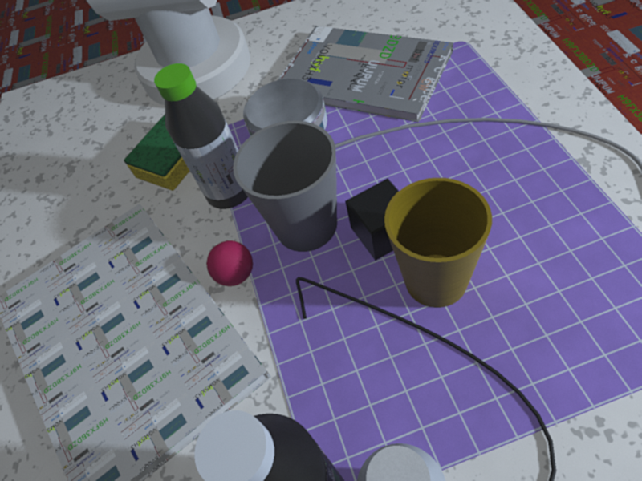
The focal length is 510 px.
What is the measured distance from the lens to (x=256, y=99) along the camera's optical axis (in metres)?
0.54

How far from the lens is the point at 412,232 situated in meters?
0.41

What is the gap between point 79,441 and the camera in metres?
0.39

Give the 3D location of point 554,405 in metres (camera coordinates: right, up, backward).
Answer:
(0.162, -0.114, -0.355)

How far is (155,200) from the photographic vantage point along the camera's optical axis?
0.53 m

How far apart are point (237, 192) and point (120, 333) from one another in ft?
0.54

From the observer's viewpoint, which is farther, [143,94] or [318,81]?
[143,94]

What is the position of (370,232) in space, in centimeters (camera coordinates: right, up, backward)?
(4.0, 0.7, -41.2)

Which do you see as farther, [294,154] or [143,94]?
[143,94]

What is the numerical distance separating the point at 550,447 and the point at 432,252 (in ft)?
0.55

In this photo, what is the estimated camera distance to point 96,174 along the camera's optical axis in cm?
57.1

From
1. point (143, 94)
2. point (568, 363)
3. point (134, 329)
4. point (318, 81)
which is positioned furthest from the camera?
point (143, 94)

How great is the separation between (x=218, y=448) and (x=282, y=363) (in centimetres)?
19.9

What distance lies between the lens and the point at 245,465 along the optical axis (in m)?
0.20

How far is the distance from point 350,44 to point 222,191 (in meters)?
0.25

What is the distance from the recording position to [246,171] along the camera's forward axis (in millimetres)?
425

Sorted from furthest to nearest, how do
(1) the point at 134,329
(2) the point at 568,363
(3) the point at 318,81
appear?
(3) the point at 318,81 > (1) the point at 134,329 > (2) the point at 568,363

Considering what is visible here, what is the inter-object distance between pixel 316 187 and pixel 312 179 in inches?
3.30

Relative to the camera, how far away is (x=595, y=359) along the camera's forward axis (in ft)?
1.21

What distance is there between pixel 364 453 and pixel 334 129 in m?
0.33

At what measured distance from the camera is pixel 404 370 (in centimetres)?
38.7

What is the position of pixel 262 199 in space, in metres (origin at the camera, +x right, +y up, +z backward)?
(-0.044, 0.031, -0.387)

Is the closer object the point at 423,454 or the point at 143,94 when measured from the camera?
the point at 423,454
